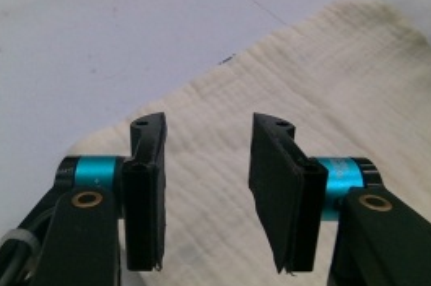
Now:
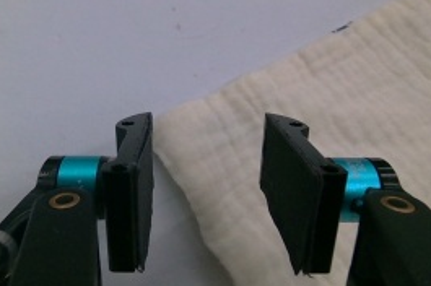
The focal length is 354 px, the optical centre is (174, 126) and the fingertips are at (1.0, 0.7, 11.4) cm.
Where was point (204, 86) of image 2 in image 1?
[114, 117]
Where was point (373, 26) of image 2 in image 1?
[252, 56]
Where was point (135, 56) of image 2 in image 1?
[58, 97]
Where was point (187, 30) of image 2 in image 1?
[102, 72]
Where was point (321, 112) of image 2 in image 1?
[206, 128]
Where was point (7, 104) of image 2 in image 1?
out of view
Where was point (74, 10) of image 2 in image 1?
[6, 65]
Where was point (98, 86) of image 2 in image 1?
[27, 126]
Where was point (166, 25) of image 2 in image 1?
[84, 70]
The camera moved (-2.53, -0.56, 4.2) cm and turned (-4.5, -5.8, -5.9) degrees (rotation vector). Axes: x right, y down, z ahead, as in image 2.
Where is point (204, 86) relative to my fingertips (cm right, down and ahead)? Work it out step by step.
Match in image 1: (114, 117)
Lens distortion: small
With the camera's turn undone = (114, 117) rotated by (4.5, 5.8, 5.9) degrees = (153, 85)
Disparity in x = 153 - 204 = -51 px
Pixels from centre = 153 - 174 = -21 px
Depth = (focal length · move right - pixels from centre · move ahead) / disparity = (354 · (-2.53) - (-21) · 4.2) / (-51) = (-895.62 - (-88.2)) / (-51) = -807.42 / (-51) = 15.8 cm
Right of the camera = (x - centre x) · depth / focal length = (204 - 174) · 15.8 / 354 = 1.3 cm
Down from the camera = (y - centre y) · depth / focal length = (86 - 126) · 15.8 / 354 = -1.8 cm
From the fingertips = (right, down, depth) - fingertips = (1.3, -1.8, 15.8) - (1.0, 0.7, 11.4) = (0.3, -2.5, 4.4) cm
If I closed now, would that point be between the fingertips? no
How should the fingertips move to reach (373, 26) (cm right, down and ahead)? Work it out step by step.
Match in image 1: (252, 56)
Lens distortion: small
With the camera's turn undone = (252, 56) rotated by (4.5, 5.8, 5.9) degrees = (301, 35)
Disparity in x = 301 - 373 = -72 px
Pixels from centre = 301 - 174 = 127 px
Depth = (focal length · move right - pixels from centre · move ahead) / disparity = (354 · (-2.53) - 127 · 4.2) / (-72) = (-895.62 - 533.4) / (-72) = -1429.02 / (-72) = 19.8 cm
Right of the camera = (x - centre x) · depth / focal length = (373 - 174) · 19.8 / 354 = 11.1 cm
Down from the camera = (y - centre y) · depth / focal length = (26 - 126) · 19.8 / 354 = -5.6 cm
From the fingertips = (right, down, depth) - fingertips = (11.1, -5.6, 19.8) - (1.0, 0.7, 11.4) = (10.1, -6.3, 8.4) cm
If I closed now, would that point be between the fingertips? no
